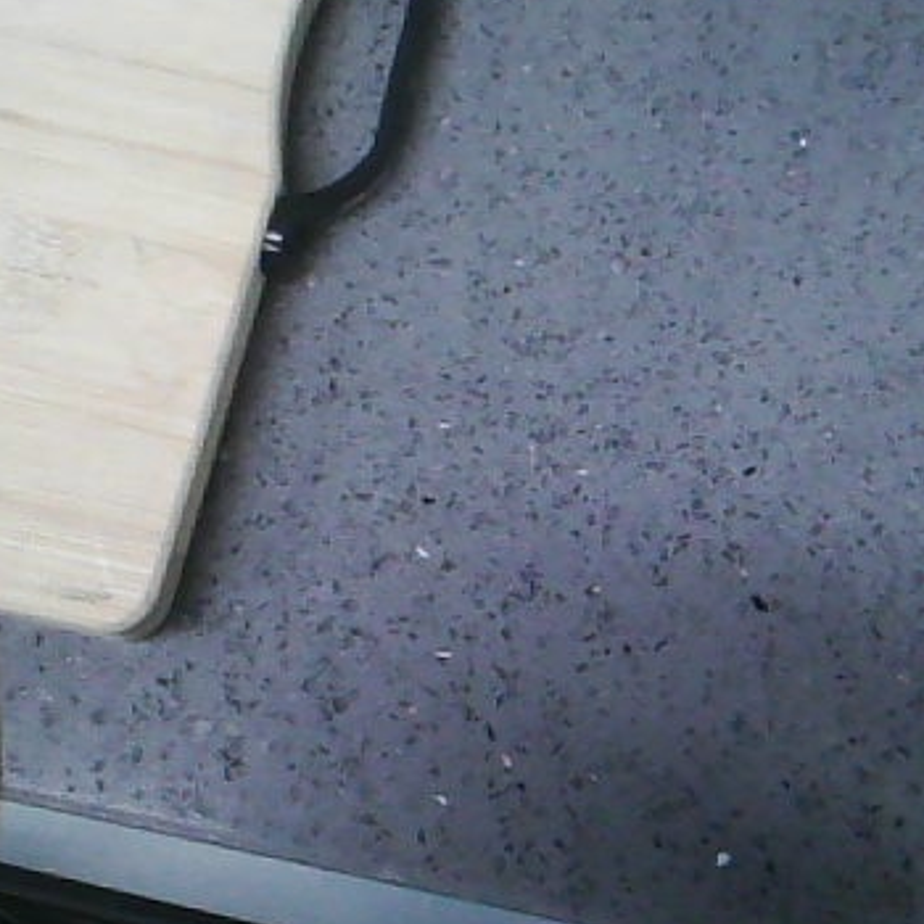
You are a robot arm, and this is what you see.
how much do we shift the wrist sideways to center the fingers on the black handle
In cm, please. Roughly is fine. Digits only. Use signs: + is right.
-4
Suppose you drive the end effector forward by 32 cm. Would you still come up short of the black handle?
No
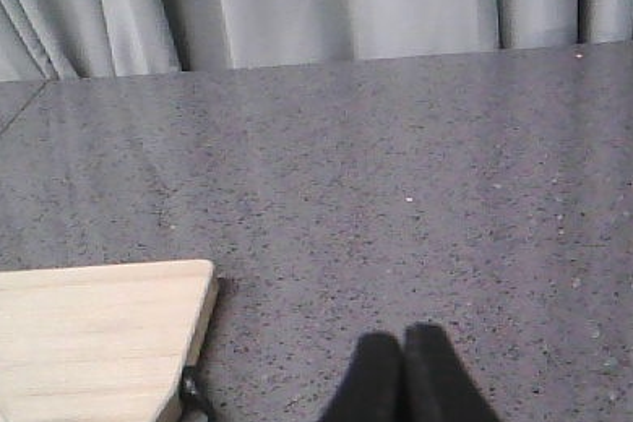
how much do we shift the wrist sideways to center the fingers on the black handle located at <187, 387>
In cm, please. Roughly is fine. Digits only. Count right as positive.
-10
Suppose you drive the end effector forward by 45 cm. Would you still come up short of the black handle located at <187, 387>?
No
